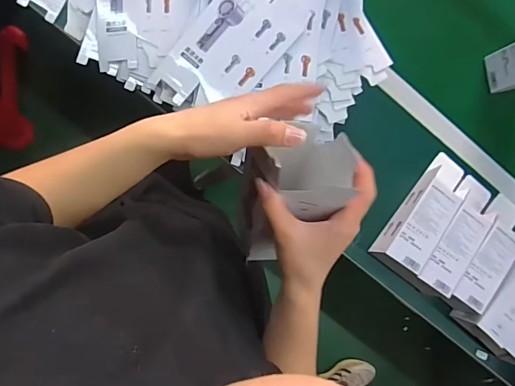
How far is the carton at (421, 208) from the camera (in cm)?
74.3
